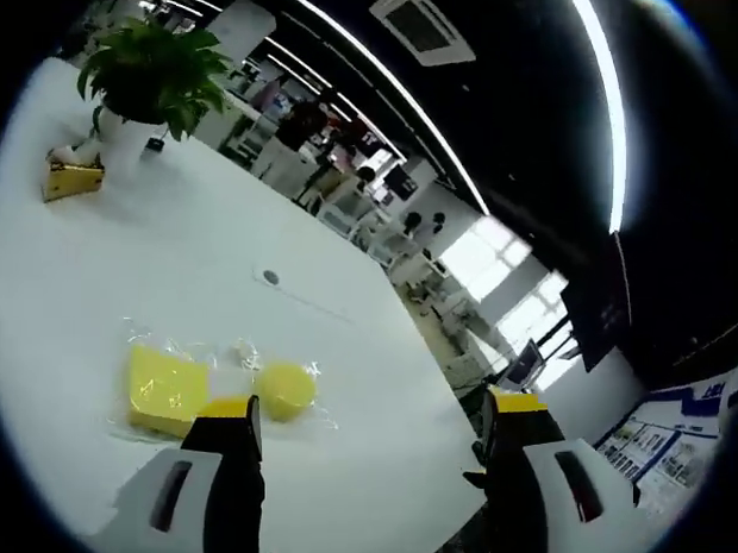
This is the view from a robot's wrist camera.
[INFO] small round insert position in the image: x=269, y=276
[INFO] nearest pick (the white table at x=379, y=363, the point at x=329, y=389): The point at x=329, y=389.
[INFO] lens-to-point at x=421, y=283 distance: 5005 millimetres.
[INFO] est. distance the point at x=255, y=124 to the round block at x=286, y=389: 3033 millimetres.
